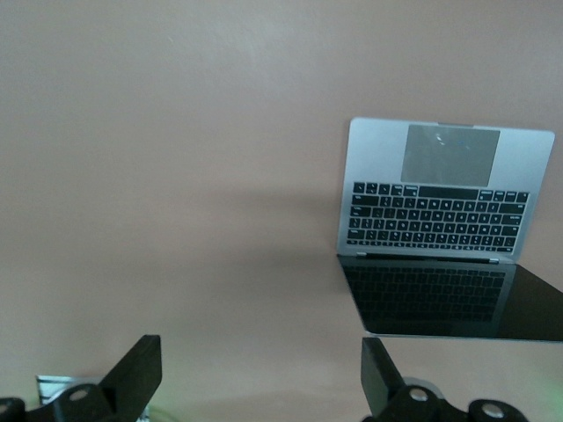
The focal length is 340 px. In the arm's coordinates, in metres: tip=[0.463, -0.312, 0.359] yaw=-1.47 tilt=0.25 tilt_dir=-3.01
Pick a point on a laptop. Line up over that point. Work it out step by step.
Laptop: pixel (440, 212)
Going straight down, the gripper lands at: (274, 175)
Offset right in the image ≈ 0.255 m
Offset up in the image ≈ -0.062 m
Image right, in the arm's axes = (cos(yaw), sin(yaw)) = (cos(-1.47), sin(-1.47)) = (0.101, -0.995)
Image up, in the arm's axes = (-sin(yaw), cos(yaw)) = (0.995, 0.101)
Move = offset right × image right + offset up × image up = 0.255 × (0.101, -0.995) + (-0.062) × (0.995, 0.101) = (-0.036, -0.260) m
New position = tip + move = (0.463, -0.312) + (-0.036, -0.260) = (0.427, -0.572) m
Distance to move = √((-0.036)² + (-0.260)²) = 0.262 m
Lined up before moving (within 0.02 m)? 0.262 ≥ 0.02, so no
